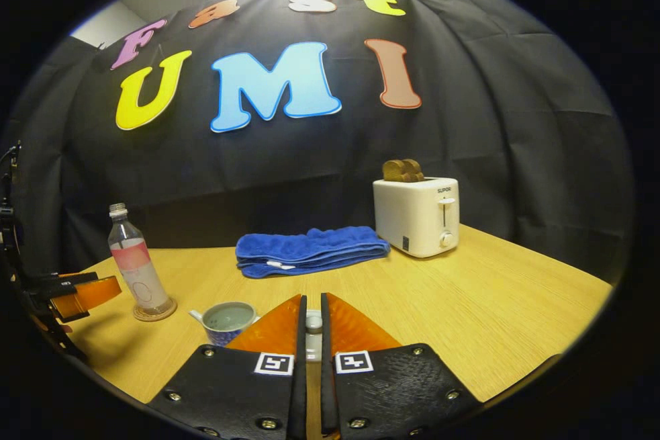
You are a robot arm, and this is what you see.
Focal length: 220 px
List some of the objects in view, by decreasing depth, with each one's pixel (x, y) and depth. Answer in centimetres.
- colorful letter: [398, 93], 59.1 cm
- colorful letter: [300, 66], 55.7 cm
- blue towel: [258, 255], 44.4 cm
- white toaster: [420, 219], 37.4 cm
- blue and white cup: [222, 322], 17.9 cm

